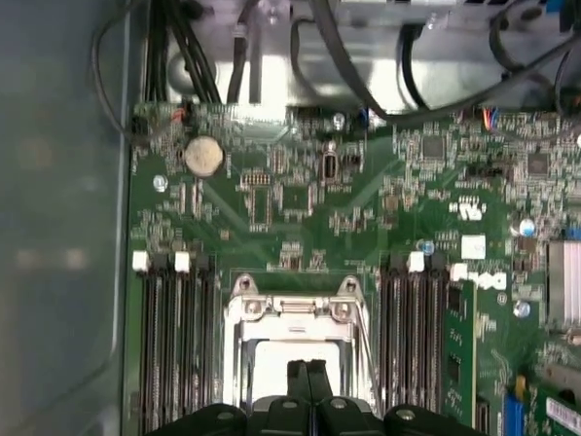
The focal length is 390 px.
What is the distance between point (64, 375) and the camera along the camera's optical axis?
0.492ft

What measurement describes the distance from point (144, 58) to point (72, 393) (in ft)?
0.58

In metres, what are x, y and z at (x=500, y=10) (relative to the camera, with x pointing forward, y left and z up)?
(0.224, -0.122, 0.121)

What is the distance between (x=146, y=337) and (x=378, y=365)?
0.12 m

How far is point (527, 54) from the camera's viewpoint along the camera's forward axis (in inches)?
9.02

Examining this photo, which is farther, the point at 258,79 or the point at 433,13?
the point at 258,79

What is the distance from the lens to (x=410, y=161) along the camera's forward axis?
210 millimetres

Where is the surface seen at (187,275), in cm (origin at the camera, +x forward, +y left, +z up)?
(19.3, 5.2, -2.9)

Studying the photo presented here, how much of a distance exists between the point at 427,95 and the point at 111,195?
182 mm

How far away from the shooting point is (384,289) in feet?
0.67

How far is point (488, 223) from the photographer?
0.21 meters

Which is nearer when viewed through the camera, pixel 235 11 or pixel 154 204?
pixel 154 204

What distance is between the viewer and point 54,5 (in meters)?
0.14

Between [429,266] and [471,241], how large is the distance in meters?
0.03

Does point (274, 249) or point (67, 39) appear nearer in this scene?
point (67, 39)

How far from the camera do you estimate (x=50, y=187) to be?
5.47 inches

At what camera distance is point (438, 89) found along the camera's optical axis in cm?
22.5

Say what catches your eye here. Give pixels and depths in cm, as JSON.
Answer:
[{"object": "green motherboard", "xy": [295, 202], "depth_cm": 20.7}]
